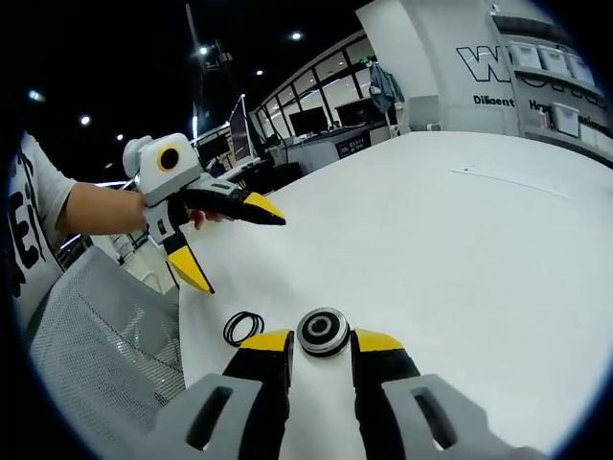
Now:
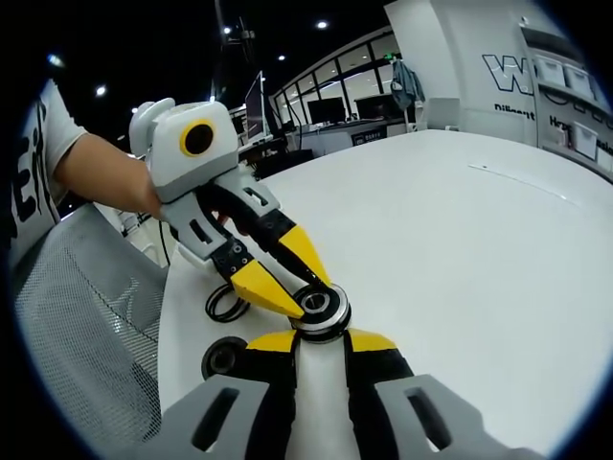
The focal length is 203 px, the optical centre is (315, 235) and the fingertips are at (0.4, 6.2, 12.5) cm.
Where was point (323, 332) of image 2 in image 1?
[327, 350]
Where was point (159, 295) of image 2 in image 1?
[173, 325]
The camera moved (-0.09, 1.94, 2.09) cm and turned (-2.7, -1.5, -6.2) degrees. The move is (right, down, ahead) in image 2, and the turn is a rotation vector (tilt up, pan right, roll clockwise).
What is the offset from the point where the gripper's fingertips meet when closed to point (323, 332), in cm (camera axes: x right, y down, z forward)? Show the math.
Same point in image 1: (327, 350)
Lens distortion: too large to triangulate
Estimated depth: about 11.6 cm
Right of the camera: about 0.5 cm
Down from the camera: about 6.0 cm
Offset = (right, down, depth) - fingertips = (0.5, 6.0, 11.6) - (0.4, 6.2, 12.5) = (0.1, -0.2, -0.9) cm
Would closing now pinch that exact spot? yes
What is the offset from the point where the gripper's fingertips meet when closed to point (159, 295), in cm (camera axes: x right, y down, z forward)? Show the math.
Same point in image 1: (173, 325)
Lens distortion: too large to triangulate
Estimated depth: about 21.9 cm
Right of the camera: about -22.5 cm
Down from the camera: about 8.7 cm
Offset = (right, down, depth) - fingertips = (-22.5, 8.7, 21.9) - (0.4, 6.2, 12.5) = (-22.9, 2.5, 9.4) cm
Would closing now pinch that exact spot? no
